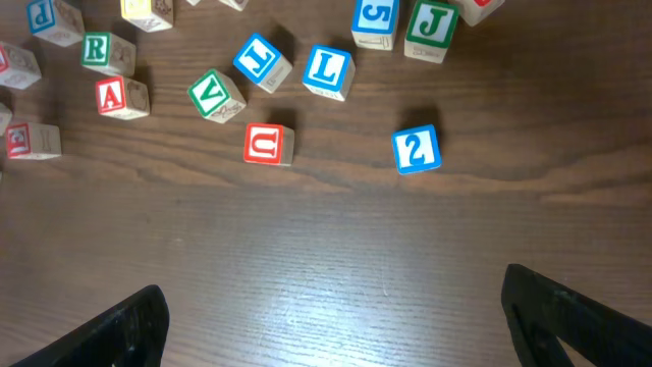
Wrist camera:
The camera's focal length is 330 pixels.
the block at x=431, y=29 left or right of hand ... Right
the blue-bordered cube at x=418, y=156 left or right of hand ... Right
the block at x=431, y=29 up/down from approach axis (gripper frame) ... 0.073 metres up
